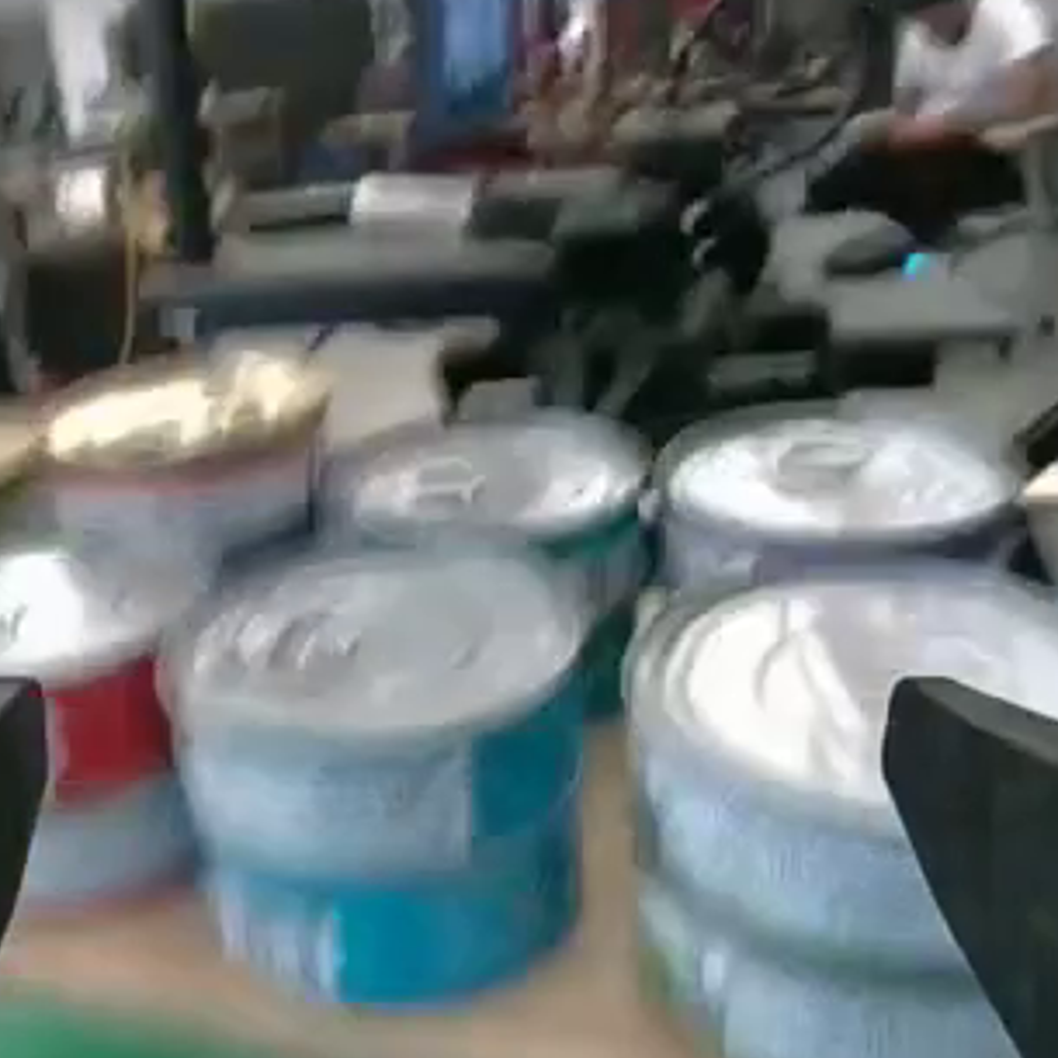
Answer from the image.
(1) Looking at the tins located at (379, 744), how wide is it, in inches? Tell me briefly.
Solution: The span of the tins located at (379, 744) from edge to edge is 3.1 in.
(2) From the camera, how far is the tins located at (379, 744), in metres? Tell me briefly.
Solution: In camera coordinates, the tins located at (379, 744) has a depth of 0.196 m.
